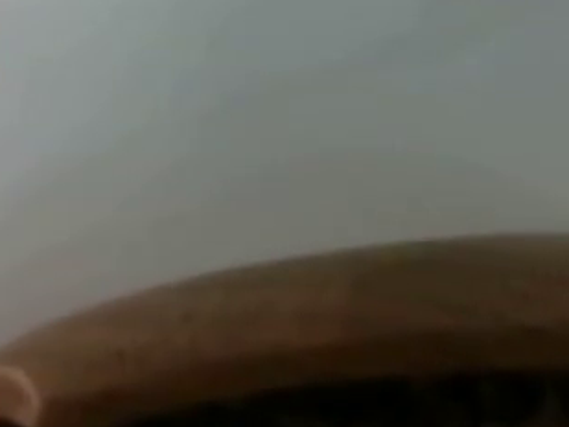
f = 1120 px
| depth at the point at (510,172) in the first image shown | 128 mm |
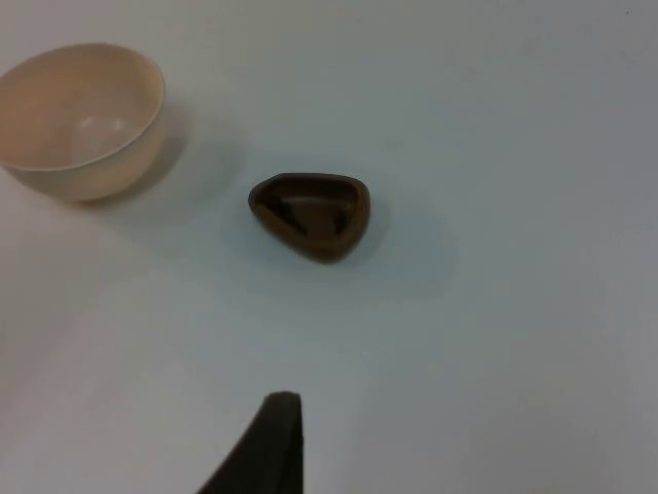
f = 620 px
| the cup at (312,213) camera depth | 490 mm |
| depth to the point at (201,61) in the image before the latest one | 129 mm |
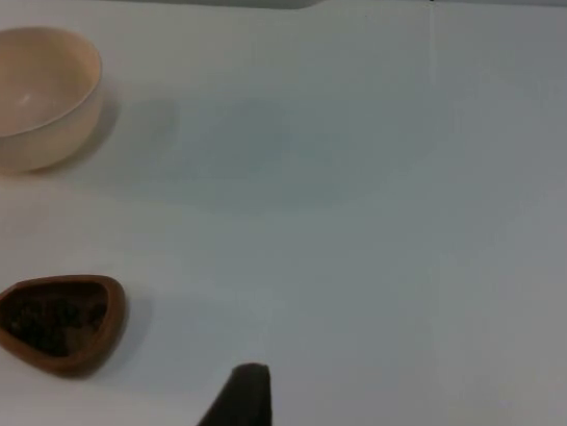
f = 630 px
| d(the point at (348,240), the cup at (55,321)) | 222 mm |
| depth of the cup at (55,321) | 445 mm |
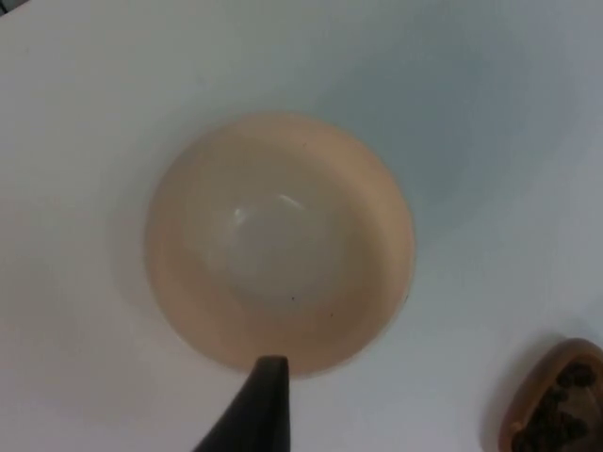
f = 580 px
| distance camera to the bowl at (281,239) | 376 mm |
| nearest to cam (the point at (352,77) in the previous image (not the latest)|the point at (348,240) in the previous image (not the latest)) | the point at (348,240) in the previous image (not the latest) |
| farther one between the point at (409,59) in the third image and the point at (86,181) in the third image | the point at (409,59) in the third image |
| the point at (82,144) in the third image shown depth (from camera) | 580 mm |
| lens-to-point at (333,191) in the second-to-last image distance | 533 mm |
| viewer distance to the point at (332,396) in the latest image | 360 mm |
